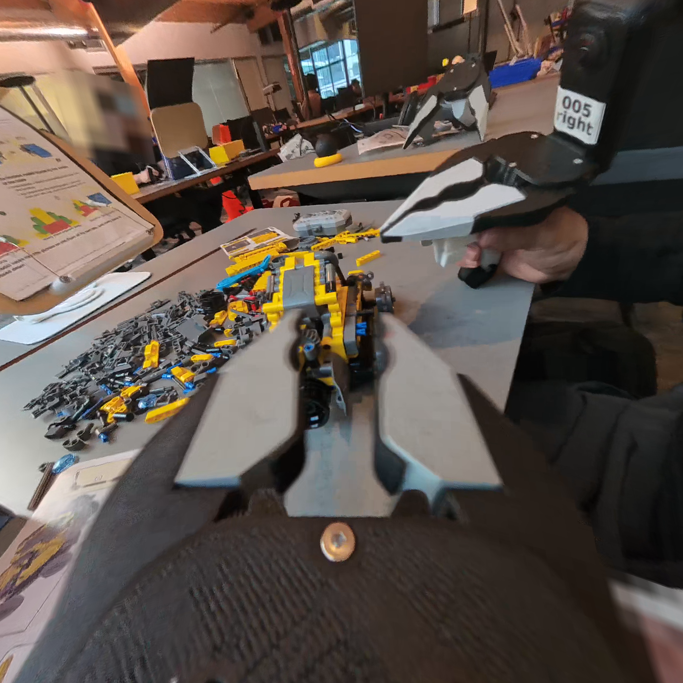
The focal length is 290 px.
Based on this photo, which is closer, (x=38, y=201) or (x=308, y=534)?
(x=308, y=534)

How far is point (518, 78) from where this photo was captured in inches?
79.76

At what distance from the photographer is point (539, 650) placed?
0.04m

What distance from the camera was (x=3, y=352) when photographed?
438 millimetres

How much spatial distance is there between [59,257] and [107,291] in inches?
5.39

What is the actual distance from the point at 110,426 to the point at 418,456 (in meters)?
0.29

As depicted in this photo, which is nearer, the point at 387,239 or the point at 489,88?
the point at 387,239

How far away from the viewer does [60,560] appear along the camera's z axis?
0.17m

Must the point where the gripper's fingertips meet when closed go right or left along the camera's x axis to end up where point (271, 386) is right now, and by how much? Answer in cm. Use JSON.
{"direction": "left", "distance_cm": 2.1}

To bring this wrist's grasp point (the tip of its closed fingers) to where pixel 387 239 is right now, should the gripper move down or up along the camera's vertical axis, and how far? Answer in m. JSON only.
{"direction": "up", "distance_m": 0.062}

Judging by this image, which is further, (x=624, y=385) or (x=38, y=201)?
(x=624, y=385)

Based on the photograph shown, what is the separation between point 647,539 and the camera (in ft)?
0.58

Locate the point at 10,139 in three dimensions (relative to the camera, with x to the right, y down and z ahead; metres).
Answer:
(-0.508, -0.310, 0.440)

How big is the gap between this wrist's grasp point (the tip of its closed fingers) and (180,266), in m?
0.56

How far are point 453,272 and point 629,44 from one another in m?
0.21

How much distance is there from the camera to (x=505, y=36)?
343.7 cm

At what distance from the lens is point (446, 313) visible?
286 millimetres

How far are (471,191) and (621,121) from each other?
0.10 meters

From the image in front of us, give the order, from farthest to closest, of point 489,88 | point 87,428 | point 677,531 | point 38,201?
point 489,88 > point 38,201 > point 87,428 > point 677,531

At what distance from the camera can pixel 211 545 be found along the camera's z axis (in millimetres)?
49

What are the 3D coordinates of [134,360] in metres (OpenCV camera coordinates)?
(-0.228, 0.021, 0.316)

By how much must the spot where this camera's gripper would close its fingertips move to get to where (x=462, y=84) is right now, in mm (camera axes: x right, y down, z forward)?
(216, -444, 359)

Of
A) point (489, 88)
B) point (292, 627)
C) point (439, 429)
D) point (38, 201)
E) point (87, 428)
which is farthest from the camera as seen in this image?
point (489, 88)

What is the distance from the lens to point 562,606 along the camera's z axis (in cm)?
4.3

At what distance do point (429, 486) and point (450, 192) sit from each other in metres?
0.23

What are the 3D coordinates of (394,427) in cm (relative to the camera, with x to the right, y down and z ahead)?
(1.4, 2.3, 7.5)

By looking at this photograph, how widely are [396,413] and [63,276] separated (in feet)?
1.69
